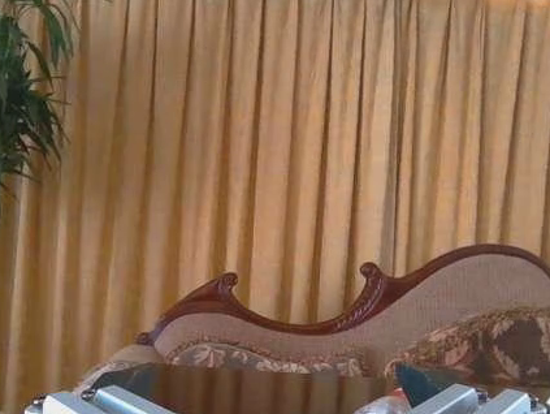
<question>What depth would a depth sensor at the camera report for the tabletop near (261, 391)?</question>
<answer>2.3 ft</answer>
<question>What depth would a depth sensor at the camera report for pixel (237, 30)?</question>
<answer>8.6 ft</answer>
<question>What depth would a depth sensor at the camera report for pixel (450, 279)?</question>
<answer>6.7 ft</answer>
<question>What depth would a depth sensor at the camera report for pixel (186, 240)?</question>
<answer>8.3 ft</answer>
<question>What depth would a depth sensor at the camera report for pixel (431, 138)?</question>
<answer>8.8 ft</answer>
<question>What depth would a depth sensor at the camera report for pixel (356, 64)?</question>
<answer>8.6 ft</answer>
